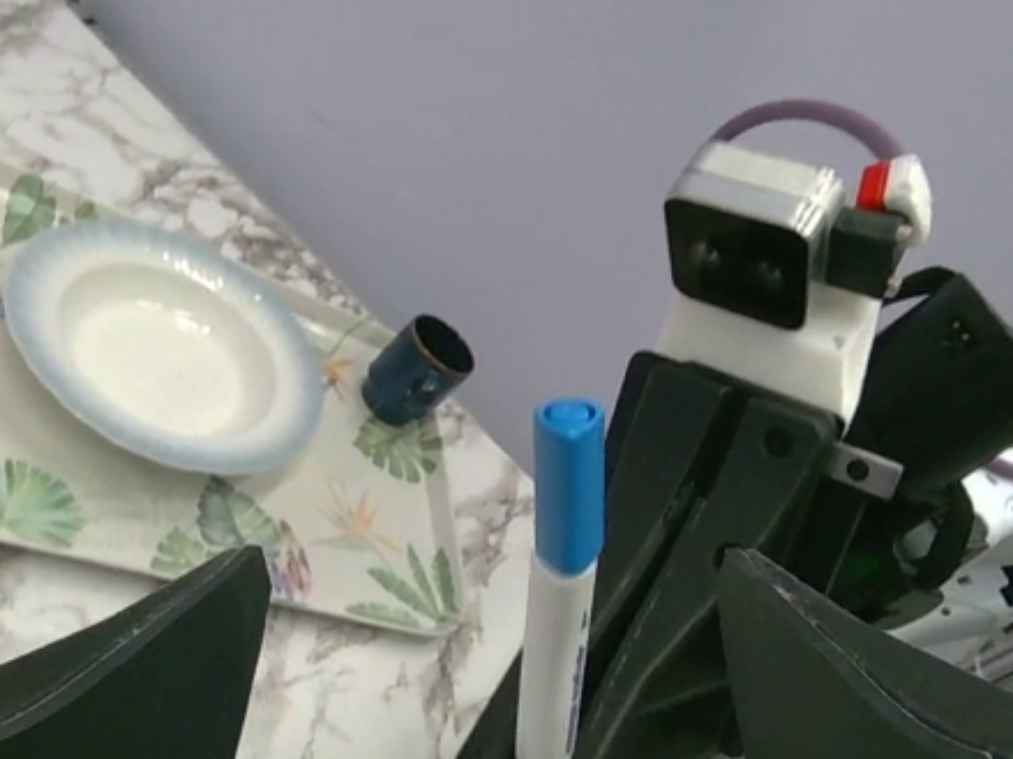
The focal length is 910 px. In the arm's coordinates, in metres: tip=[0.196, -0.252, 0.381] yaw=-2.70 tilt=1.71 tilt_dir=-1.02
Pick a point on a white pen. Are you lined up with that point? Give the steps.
White pen: pixel (566, 423)
Spot straight below the gripper: below the picture
Offset right in the picture ≈ 0.000 m
Offset up in the picture ≈ 0.018 m
Picture right, in the arm's axes = (cos(yaw), sin(yaw)) = (cos(-2.70), sin(-2.70)) = (-0.904, -0.427)
Picture up, in the arm's axes = (-sin(yaw), cos(yaw)) = (0.427, -0.904)
Move = offset right × picture right + offset up × picture up = 0.000 × (-0.904, -0.427) + 0.018 × (0.427, -0.904) = (0.008, -0.016) m
Target = tip + move = (0.196, -0.252) + (0.008, -0.016) = (0.204, -0.268) m
Distance to move = √(0.008² + (-0.016)²) = 0.018 m
Lined up (within 0.02 m)? 0.018 < 0.02, so yes
